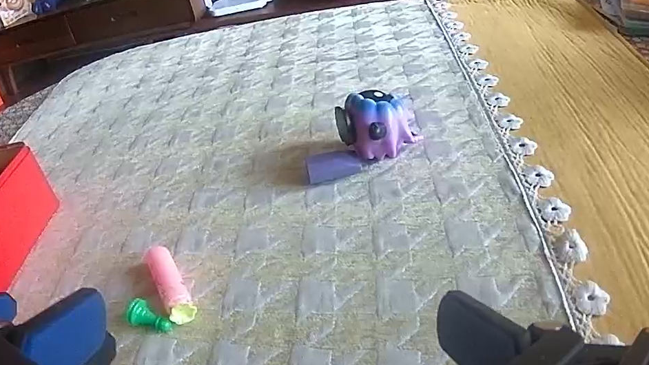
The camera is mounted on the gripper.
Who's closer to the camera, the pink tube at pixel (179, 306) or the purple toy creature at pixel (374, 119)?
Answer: The pink tube.
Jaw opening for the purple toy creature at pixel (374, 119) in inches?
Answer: 2.0 inches.
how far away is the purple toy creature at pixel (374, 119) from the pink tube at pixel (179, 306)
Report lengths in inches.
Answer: 6.6 inches.
